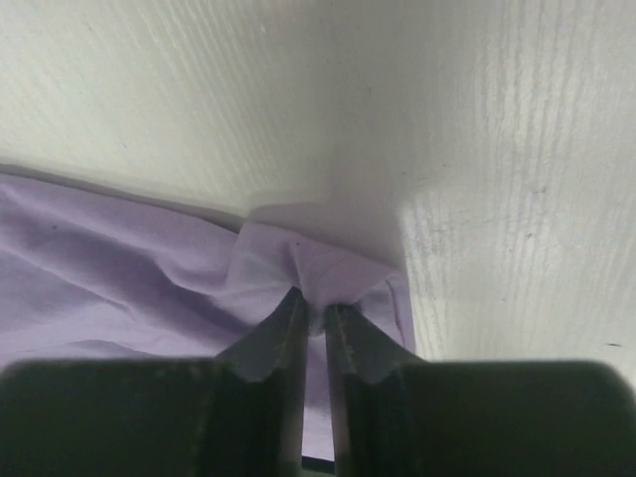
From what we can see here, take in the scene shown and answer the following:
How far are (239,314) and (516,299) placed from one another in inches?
4.44

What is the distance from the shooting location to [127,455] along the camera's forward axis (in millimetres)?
29

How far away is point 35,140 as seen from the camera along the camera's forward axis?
14.0 cm

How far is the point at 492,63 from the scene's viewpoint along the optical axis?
0.295 feet

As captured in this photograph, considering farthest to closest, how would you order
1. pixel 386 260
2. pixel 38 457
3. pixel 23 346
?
pixel 23 346 → pixel 386 260 → pixel 38 457

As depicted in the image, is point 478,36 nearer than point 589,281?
Yes

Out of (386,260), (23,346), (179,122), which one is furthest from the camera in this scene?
(23,346)

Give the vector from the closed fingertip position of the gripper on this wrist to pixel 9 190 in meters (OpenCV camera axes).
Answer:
(-0.120, -0.039, 0.001)

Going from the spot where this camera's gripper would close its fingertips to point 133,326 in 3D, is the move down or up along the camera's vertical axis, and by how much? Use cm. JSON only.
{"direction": "down", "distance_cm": 2.3}

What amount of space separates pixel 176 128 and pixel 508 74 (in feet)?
0.31

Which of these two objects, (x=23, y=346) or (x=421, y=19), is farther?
(x=23, y=346)

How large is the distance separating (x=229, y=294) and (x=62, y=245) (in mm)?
72

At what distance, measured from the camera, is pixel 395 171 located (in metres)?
0.12

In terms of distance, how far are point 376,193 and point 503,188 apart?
0.04 m

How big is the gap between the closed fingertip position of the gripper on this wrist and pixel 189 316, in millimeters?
64

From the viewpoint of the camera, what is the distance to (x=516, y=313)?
0.15 m

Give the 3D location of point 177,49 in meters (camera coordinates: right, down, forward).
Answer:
(-0.038, -0.053, 0.104)

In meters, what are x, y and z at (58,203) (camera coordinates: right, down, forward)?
(-0.102, -0.016, 0.150)

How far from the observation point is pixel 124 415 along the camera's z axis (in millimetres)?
31

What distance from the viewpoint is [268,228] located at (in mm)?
141

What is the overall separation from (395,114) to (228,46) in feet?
0.16

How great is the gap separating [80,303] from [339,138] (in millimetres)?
148

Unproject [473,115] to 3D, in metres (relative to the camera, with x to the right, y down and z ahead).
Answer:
(0.040, -0.033, 0.100)

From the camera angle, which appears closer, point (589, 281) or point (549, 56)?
point (549, 56)

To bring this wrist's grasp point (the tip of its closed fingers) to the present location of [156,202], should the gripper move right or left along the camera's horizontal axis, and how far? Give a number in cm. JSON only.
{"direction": "left", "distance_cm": 6.1}

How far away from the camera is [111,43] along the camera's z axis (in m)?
0.11

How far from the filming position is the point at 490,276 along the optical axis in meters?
0.14
